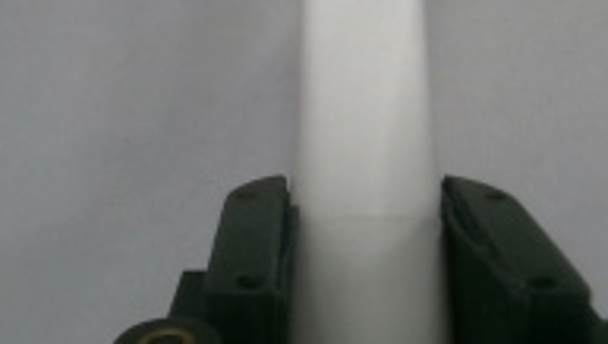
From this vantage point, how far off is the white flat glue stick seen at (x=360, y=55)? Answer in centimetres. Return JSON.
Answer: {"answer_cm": 8.8}
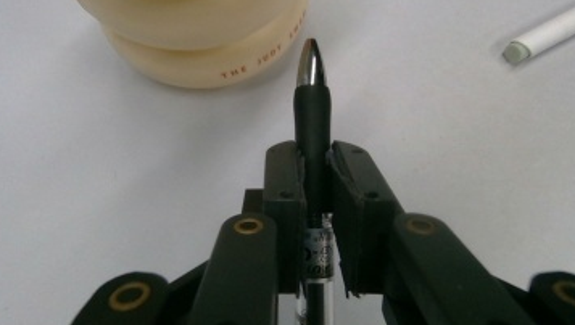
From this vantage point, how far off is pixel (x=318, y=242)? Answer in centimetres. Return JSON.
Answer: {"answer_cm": 9.3}
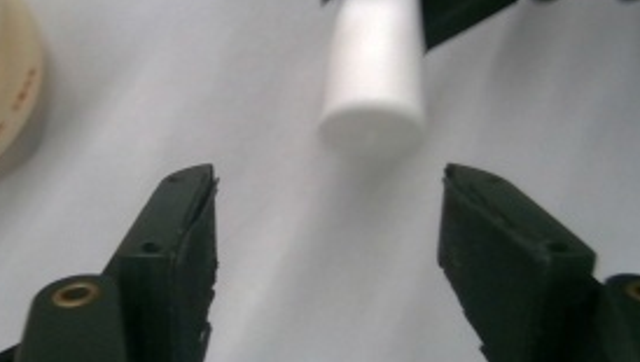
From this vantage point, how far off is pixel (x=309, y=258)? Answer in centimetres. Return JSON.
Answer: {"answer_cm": 18.4}
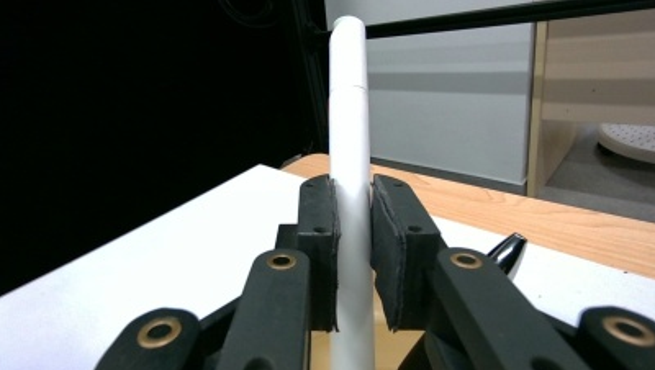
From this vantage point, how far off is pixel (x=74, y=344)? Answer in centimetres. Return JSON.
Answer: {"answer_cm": 25.8}
